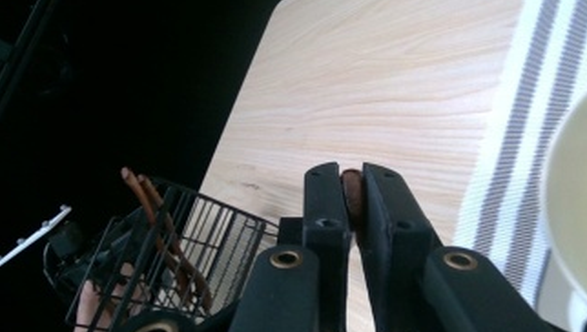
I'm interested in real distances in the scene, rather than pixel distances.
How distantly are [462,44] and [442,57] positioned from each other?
0.02 meters

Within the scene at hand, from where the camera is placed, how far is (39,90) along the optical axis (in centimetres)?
102.0

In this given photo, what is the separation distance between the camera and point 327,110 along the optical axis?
445 millimetres

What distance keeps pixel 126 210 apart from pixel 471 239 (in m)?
1.08

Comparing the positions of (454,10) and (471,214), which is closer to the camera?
(471,214)

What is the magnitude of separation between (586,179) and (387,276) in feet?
0.43

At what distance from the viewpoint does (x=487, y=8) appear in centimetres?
30.7

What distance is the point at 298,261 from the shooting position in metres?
0.07

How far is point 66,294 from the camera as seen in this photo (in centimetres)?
47.9

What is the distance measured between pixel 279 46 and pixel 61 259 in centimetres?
42.6

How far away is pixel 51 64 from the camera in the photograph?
102.8 centimetres

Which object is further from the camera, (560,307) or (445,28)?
(445,28)

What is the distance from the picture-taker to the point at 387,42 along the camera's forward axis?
1.310ft

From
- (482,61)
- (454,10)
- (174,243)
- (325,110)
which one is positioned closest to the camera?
(482,61)

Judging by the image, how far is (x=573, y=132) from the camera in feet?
0.51

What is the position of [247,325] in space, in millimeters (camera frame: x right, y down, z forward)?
(-6, 22, 55)

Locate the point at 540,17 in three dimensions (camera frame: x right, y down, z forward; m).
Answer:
(0.171, -0.103, 0.265)

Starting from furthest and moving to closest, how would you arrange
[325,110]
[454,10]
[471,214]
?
[325,110] → [454,10] → [471,214]

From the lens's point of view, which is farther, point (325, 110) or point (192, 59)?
point (192, 59)

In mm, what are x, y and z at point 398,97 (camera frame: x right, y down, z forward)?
(95, -62, 354)

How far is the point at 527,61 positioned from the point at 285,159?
283 mm

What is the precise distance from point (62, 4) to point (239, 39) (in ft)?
1.54

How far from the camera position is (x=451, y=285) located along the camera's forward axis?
62mm
